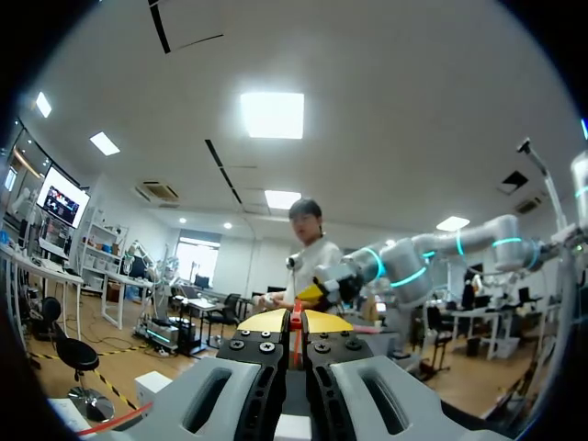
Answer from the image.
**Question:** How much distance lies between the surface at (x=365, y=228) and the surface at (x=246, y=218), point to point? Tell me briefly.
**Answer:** roughly 261 centimeters

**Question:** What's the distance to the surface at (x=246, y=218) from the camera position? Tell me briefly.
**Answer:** Depth: 412 centimeters.

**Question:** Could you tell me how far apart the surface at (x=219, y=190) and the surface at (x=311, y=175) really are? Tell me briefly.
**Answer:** About 168 centimeters apart.

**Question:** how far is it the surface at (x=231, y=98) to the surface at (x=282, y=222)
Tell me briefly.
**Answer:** Roughly 297 centimeters.

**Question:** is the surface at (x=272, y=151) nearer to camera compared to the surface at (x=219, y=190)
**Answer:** Yes

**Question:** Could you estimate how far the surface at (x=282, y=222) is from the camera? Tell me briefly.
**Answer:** It's roughly 421 centimeters from the lens.

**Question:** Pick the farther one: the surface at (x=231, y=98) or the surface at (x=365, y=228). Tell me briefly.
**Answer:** The surface at (x=365, y=228) is more distant.

